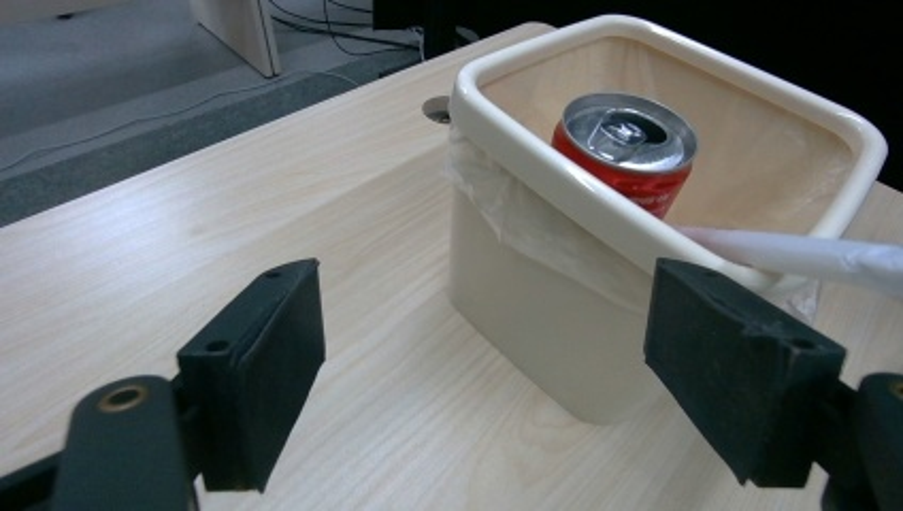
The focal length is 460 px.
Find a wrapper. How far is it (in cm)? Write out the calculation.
Position in the image: (810, 256)
Edges: (787, 273), (794, 235)
Size in pixels = √((794 - 787)² + (273 - 235)²) = 39 px
Real size ≈ 1.1 cm
Depth = focal length · real size / size in pixels = 460 · 1.1 / 39 = 13.0 cm
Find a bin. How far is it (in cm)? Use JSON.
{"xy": [554, 320], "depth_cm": 22.6}
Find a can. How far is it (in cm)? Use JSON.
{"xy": [627, 145], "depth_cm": 18.0}
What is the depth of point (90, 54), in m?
1.659
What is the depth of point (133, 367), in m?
0.261
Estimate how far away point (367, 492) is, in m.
0.231
